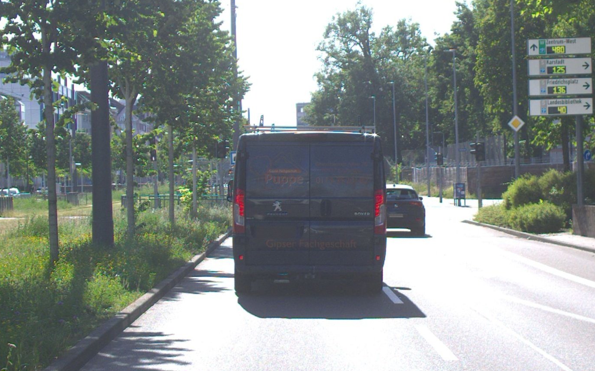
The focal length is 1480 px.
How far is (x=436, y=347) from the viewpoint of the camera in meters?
13.5

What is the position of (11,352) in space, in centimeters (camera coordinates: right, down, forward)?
(-197, 115, 1021)

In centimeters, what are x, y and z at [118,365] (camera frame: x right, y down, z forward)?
(-147, 147, 1217)

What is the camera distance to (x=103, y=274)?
60.3 feet

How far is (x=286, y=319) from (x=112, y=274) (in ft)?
10.1

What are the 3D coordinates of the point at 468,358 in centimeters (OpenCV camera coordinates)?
(146, 146, 1261)

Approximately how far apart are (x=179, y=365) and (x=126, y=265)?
23.7ft

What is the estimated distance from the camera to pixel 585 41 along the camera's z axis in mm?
41652

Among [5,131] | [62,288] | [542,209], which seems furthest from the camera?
[5,131]

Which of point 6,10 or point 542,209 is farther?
point 542,209

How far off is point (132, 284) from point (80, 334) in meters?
4.58

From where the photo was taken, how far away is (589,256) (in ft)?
96.3

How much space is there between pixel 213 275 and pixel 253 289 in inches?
172

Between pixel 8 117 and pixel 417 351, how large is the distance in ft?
216

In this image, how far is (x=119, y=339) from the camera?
1343cm

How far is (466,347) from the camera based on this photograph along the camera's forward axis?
1346cm

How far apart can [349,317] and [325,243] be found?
7.81 ft

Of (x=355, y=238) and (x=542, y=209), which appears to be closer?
(x=355, y=238)

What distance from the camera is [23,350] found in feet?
30.0

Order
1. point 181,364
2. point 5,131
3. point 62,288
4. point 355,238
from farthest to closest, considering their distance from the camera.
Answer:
1. point 5,131
2. point 355,238
3. point 62,288
4. point 181,364

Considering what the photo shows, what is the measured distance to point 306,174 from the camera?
18768 mm

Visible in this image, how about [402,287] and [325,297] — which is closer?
[325,297]

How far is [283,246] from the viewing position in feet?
61.5
